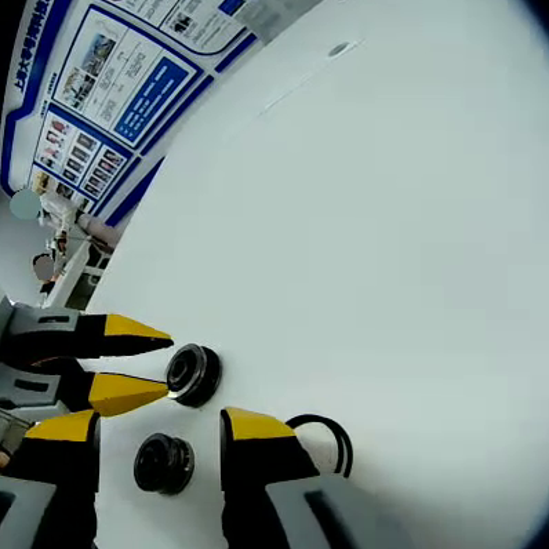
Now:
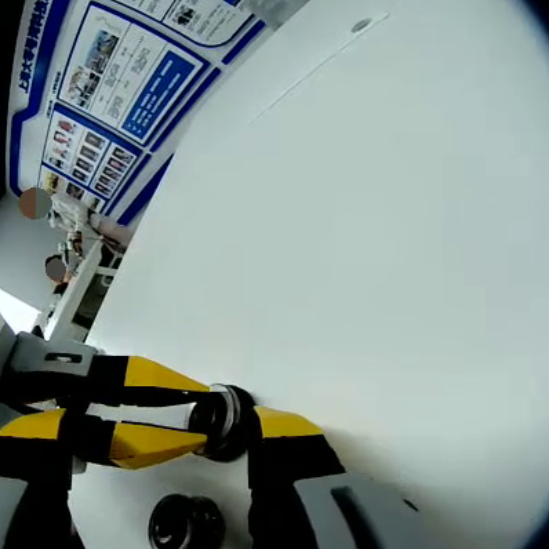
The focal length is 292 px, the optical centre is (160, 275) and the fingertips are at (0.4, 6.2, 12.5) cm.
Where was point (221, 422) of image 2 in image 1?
[190, 373]
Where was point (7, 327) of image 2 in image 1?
[7, 298]
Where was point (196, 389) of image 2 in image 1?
[162, 337]
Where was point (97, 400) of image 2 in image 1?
[81, 356]
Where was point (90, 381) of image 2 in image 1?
[76, 335]
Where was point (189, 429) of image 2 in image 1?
[165, 382]
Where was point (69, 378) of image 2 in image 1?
[59, 335]
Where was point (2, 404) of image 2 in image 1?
[1, 363]
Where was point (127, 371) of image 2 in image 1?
[106, 325]
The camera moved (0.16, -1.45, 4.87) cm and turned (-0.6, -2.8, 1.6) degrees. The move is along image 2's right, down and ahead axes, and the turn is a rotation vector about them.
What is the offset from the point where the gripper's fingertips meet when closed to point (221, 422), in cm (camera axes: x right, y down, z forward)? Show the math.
Same point in image 1: (190, 373)
Lens distortion: too large to triangulate
Estimated depth ≈ 13.1 cm
Right of the camera ≈ 3.1 cm
Down from the camera ≈ 7.4 cm
From the fingertips = (right, down, depth) − fingertips = (3.1, 7.4, 13.1) − (0.4, 6.2, 12.5) = (2.7, 1.2, 0.6) cm
Is that point where the fingertips would close? maybe
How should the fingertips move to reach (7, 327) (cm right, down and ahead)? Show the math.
Same point in image 1: (7, 298)
Lens distortion: too large to triangulate
Estimated depth ≈ 16.3 cm
Right of the camera ≈ -9.6 cm
Down from the camera ≈ 3.3 cm
From the fingertips = (right, down, depth) − fingertips = (-9.6, 3.3, 16.3) − (0.4, 6.2, 12.5) = (-10.0, -2.9, 3.8) cm
Is that point where the fingertips would close? no
